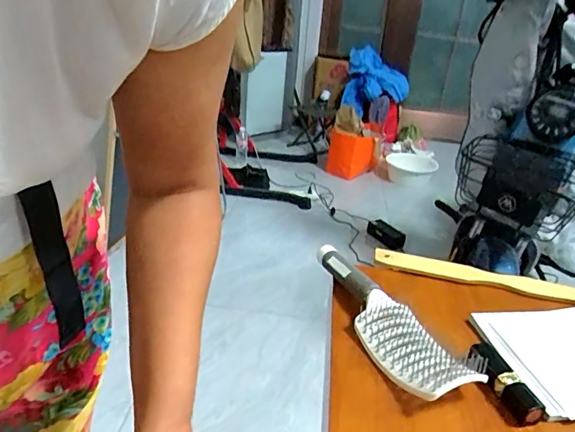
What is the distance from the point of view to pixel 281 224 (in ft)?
7.243

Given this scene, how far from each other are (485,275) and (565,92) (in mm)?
826

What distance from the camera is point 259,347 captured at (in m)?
1.488

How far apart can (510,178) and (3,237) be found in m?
1.056

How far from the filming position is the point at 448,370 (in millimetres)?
402

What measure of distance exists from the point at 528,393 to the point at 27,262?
0.456m

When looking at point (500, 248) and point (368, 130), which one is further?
point (368, 130)

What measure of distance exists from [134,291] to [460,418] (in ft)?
1.013

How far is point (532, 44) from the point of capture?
119.3 centimetres

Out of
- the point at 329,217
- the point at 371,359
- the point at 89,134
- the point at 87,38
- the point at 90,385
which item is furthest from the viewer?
the point at 329,217

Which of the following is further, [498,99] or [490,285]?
[498,99]

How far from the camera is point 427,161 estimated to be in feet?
8.602

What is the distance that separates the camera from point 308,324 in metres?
1.516

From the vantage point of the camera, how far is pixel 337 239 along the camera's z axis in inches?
79.85

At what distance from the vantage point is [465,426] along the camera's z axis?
388 mm

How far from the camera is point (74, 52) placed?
26.3 centimetres

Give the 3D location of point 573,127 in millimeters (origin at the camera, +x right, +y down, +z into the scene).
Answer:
(712, -221, 1142)

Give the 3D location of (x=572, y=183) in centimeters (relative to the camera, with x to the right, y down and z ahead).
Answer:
(71.7, -8.1, 115.1)

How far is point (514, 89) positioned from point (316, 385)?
39.36 inches

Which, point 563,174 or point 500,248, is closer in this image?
point 563,174

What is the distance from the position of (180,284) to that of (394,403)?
0.705 feet

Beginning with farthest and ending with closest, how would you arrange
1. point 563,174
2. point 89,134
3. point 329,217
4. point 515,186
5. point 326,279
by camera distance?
point 329,217 → point 326,279 → point 563,174 → point 515,186 → point 89,134

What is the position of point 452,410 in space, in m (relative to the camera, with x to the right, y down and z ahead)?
(0.145, 0.170, 0.402)
